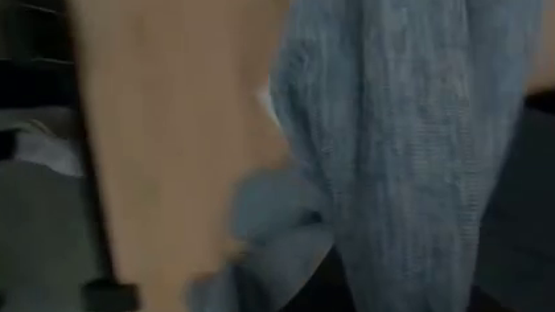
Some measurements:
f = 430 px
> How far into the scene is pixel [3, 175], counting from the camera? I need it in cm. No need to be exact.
149 cm
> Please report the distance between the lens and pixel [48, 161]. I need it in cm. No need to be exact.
131 cm
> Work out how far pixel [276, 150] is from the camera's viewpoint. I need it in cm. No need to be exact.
36 cm
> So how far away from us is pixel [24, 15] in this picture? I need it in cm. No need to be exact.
36 cm
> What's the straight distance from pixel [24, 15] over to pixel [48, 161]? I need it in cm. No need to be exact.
106 cm
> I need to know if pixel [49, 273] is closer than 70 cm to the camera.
no
